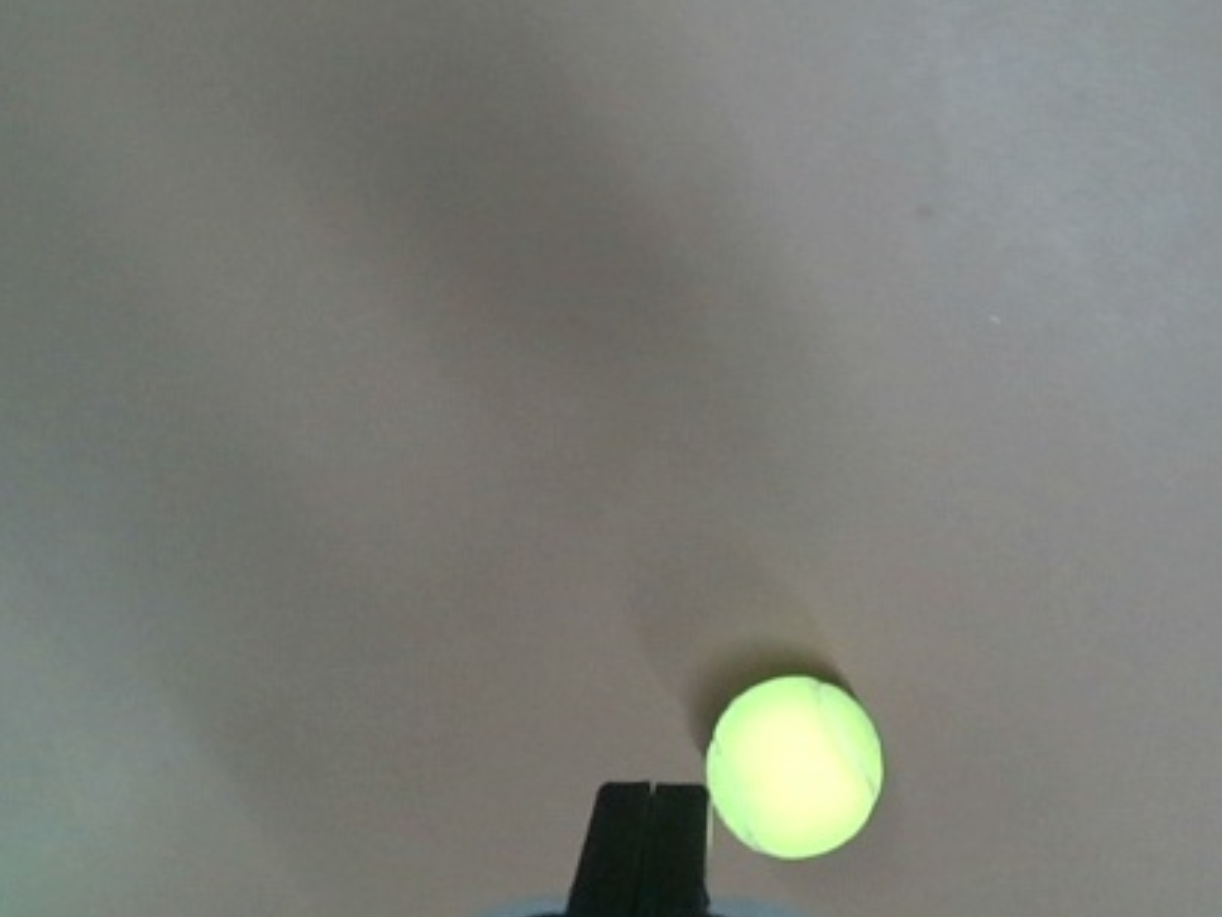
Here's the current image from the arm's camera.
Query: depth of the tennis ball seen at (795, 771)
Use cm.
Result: I'd say 40.8 cm.
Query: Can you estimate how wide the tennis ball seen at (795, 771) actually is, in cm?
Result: My estimate is 6.4 cm.
